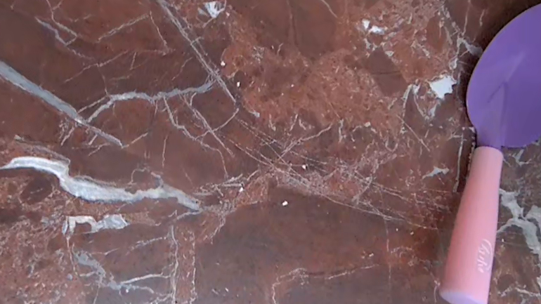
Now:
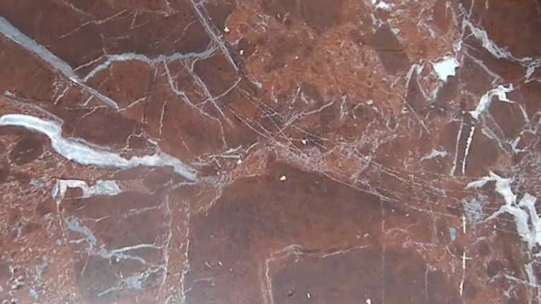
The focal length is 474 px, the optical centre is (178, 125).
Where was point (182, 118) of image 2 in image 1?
[183, 151]
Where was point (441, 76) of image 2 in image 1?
[438, 94]
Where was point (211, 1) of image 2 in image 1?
[206, 38]
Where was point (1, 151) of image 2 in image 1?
[13, 192]
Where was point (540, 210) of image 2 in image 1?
out of view
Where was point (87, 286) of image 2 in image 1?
out of view
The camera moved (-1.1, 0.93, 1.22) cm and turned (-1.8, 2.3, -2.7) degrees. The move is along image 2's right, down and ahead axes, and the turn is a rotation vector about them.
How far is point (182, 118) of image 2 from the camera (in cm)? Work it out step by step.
In image 1: (183, 151)
Lens distortion: small
With the camera's turn undone = (183, 151) rotated by (1.8, -2.3, 2.7) degrees = (163, 136)
Shift in x = 163 − 182 = -19 px
Pixels from centre = 163 − 178 = -15 px
Depth = (focal length × move right − pixels from centre × move ahead) ÷ shift = (474 × (-1.1) − (-15) × 1.22) ÷ (-19) = (-521.4 − (-18.3)) ÷ (-19) = -503.1 ÷ (-19) = 26.5 cm
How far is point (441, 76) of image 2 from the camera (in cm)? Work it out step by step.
In image 1: (438, 94)
Lens distortion: small
With the camera's turn undone = (438, 94) rotated by (1.8, -2.3, 2.7) degrees = (416, 91)
Shift in x = 416 − 441 = -25 px
Pixels from centre = 416 − 178 = 238 px
Depth = (focal length × move right − pixels from centre × move ahead) ÷ shift = (474 × (-1.1) − 238 × 1.22) ÷ (-25) = (-521.4 − 290.36) ÷ (-25) = -811.76 ÷ (-25) = 32.5 cm
